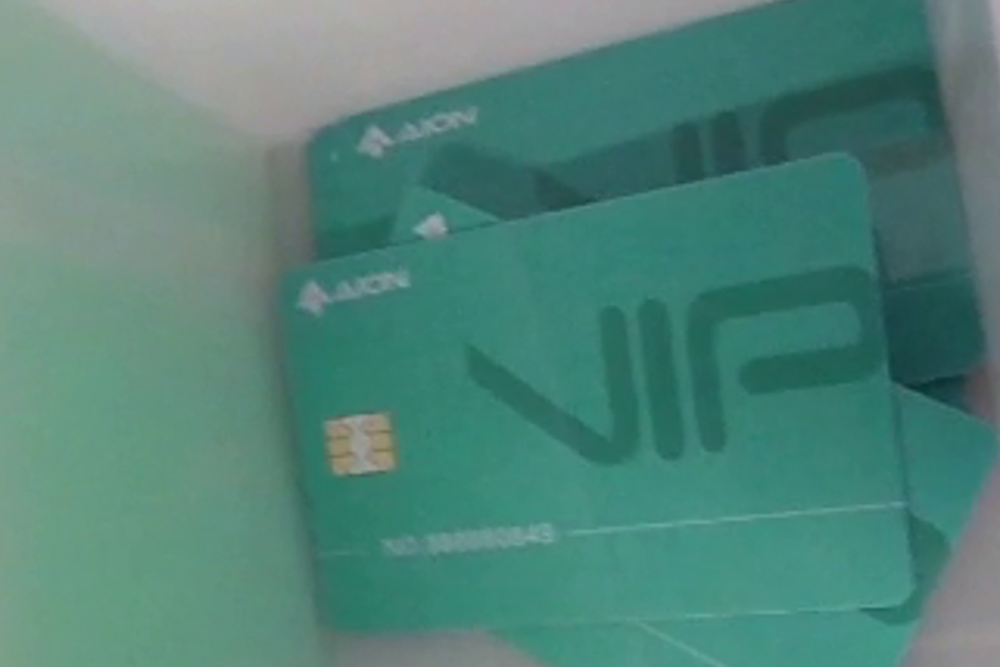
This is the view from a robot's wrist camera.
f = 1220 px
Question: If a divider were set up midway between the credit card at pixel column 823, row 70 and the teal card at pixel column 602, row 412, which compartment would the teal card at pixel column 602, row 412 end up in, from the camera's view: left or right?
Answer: left

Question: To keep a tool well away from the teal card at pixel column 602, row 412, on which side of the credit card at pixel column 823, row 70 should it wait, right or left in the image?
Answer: right

